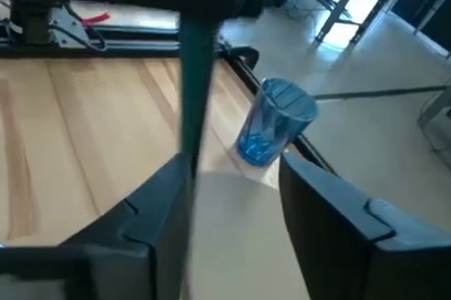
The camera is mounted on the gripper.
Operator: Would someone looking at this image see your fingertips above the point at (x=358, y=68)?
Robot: No.
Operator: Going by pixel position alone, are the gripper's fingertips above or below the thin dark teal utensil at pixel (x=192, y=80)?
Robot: Below.
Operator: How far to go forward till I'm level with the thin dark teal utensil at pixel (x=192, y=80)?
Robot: 0.7 centimetres.
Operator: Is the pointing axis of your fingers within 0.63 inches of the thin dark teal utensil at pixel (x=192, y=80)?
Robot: No.
